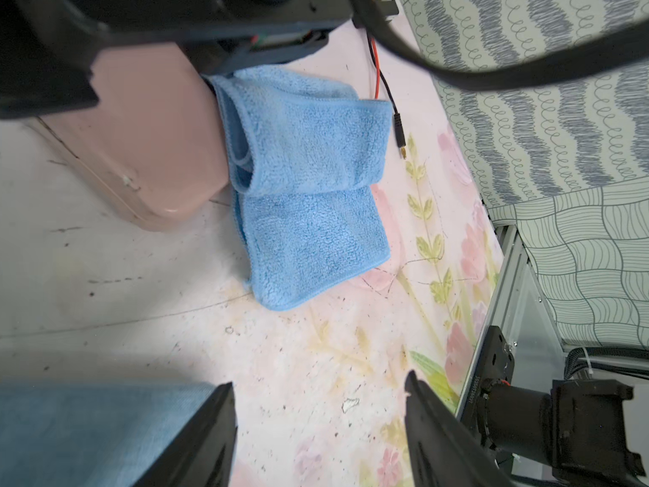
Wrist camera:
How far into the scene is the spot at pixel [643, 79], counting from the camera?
Approximately 33.3 cm

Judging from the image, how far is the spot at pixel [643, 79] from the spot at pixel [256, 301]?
Approximately 49.3 cm

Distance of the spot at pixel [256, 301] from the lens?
Approximately 16.6 cm

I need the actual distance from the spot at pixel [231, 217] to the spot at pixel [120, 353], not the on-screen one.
Approximately 8.6 cm

